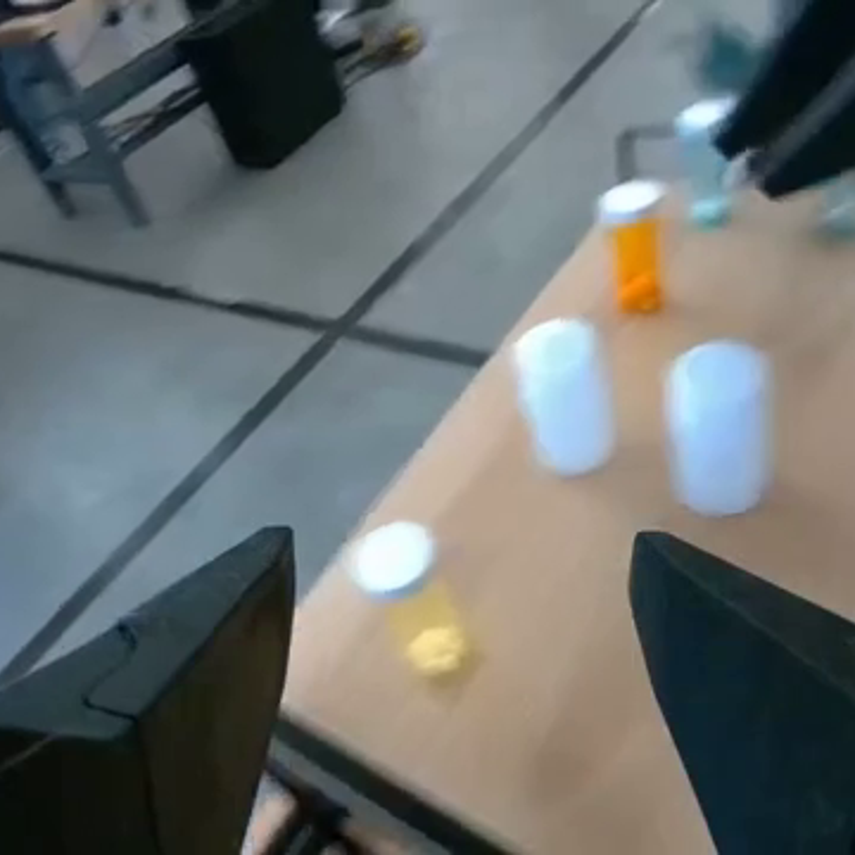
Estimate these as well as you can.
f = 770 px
gripper line-up move for the yellow-pill bottle at pixel <632, 200>: right: 95 mm, up: 35 mm
gap fingertips the white cap at pixel <390, 556>: 142 mm
remaining stroke from fingertips to the yellow-pill bottle at pixel <632, 200>: 283 mm
